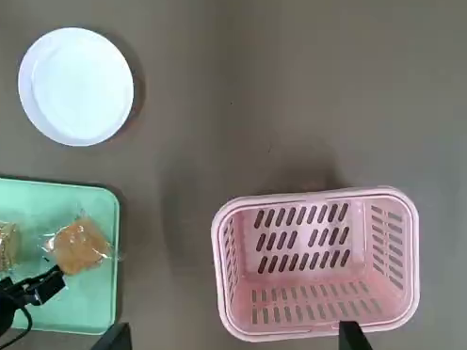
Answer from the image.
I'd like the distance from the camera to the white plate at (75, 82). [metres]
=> 0.592 metres
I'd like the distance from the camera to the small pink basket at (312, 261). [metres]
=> 0.644 metres
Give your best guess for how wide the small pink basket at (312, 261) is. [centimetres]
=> 27.7 centimetres
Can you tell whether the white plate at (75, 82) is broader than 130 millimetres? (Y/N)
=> Y
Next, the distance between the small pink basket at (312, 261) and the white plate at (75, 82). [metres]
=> 0.498 metres
